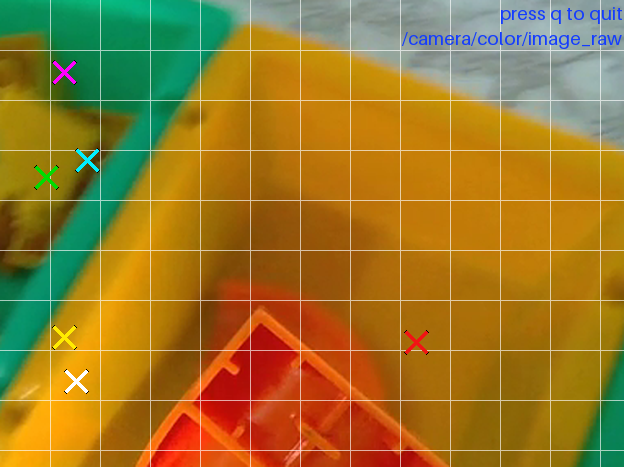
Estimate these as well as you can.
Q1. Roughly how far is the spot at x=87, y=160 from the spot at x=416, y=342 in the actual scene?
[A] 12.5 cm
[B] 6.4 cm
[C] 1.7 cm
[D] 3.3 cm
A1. [A]

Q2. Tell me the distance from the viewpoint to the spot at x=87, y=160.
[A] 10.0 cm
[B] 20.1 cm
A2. [B]

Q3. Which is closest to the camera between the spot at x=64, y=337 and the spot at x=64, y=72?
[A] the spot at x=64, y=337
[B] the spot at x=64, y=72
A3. [A]

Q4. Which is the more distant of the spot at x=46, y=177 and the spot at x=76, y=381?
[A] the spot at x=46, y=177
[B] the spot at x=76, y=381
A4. [A]

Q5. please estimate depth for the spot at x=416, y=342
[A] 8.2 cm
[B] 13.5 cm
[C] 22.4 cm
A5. [C]

